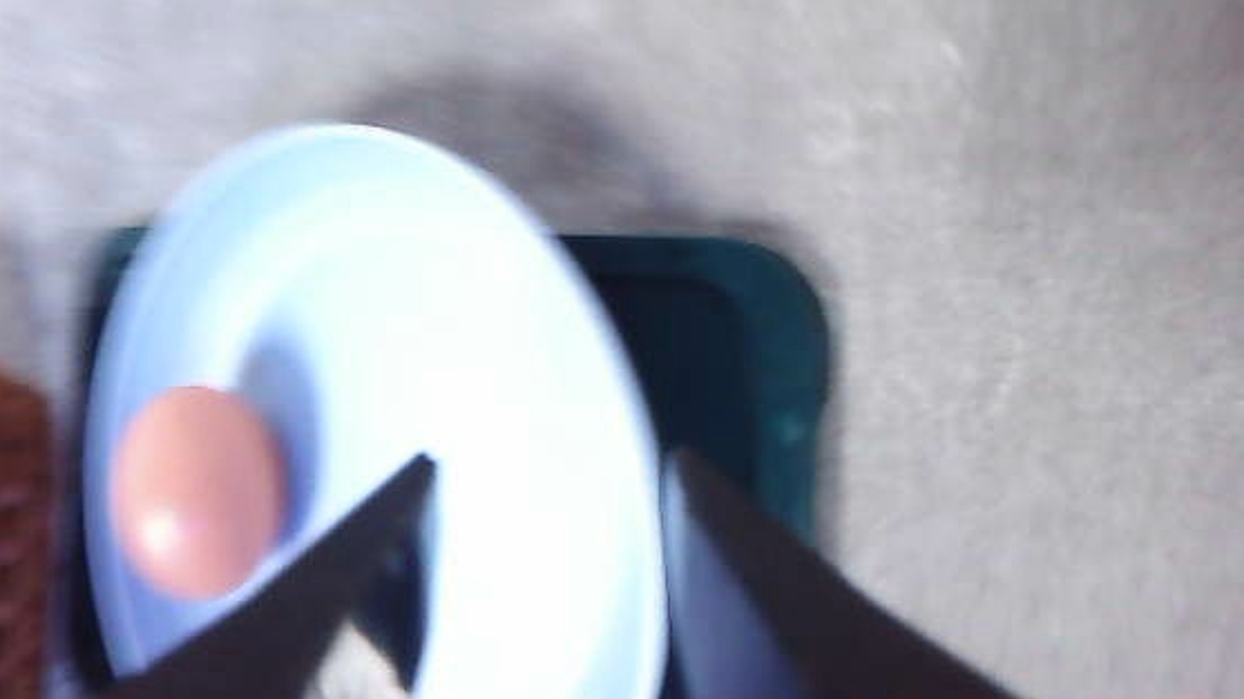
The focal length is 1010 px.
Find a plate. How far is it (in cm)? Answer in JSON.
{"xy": [342, 275], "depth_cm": 27.9}
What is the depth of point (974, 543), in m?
0.20
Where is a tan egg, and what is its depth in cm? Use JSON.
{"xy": [199, 467], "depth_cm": 28.0}
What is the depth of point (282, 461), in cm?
29.7
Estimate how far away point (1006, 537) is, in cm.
19.5
